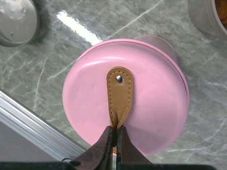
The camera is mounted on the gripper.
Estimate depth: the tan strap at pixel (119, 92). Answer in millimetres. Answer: 131 millimetres
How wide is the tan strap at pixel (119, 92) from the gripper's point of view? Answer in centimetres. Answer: 1.9 centimetres
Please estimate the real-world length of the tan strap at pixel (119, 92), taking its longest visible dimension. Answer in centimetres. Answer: 4.6 centimetres
